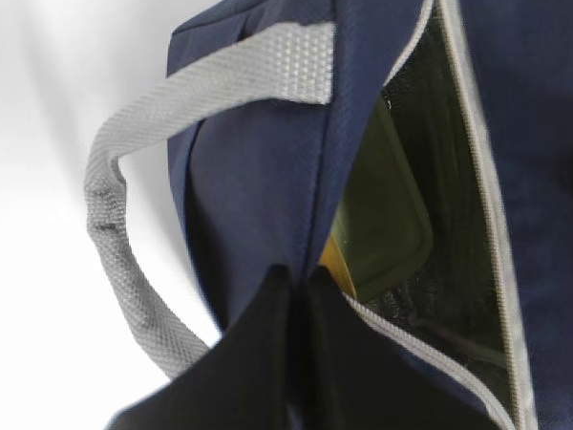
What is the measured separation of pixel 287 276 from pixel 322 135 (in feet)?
0.11

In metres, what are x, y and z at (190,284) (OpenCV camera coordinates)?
(-0.062, 0.045, 0.305)

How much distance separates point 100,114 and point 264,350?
0.856 feet

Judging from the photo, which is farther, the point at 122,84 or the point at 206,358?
the point at 122,84

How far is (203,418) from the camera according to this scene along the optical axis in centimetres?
5.7

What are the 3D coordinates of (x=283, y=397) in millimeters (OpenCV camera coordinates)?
(0, 25, 64)

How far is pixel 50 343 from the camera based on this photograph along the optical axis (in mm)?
280

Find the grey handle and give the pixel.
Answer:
(116, 247)

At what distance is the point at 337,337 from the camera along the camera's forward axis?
0.08 metres

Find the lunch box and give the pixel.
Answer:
[388,218]

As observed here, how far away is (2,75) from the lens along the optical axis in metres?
0.28

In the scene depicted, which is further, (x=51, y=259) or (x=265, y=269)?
(x=51, y=259)

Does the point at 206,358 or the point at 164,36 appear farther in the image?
the point at 164,36

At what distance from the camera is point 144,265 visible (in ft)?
0.98

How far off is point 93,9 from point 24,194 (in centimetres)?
12.5

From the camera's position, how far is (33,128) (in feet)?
0.93

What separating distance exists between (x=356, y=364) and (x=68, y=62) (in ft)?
0.95

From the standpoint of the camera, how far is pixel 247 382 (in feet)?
0.22

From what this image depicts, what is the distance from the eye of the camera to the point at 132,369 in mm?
292
